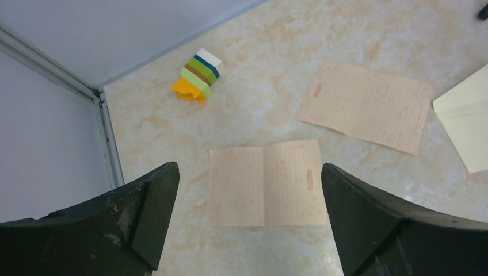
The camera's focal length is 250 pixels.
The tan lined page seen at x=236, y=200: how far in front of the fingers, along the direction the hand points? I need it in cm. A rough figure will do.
12 centimeters forward.

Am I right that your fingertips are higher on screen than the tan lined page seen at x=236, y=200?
Yes.

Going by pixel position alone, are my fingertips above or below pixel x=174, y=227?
The fingertips appear above pixel x=174, y=227 in the frame.

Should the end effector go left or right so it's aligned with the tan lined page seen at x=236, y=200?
Going by the photo, left.

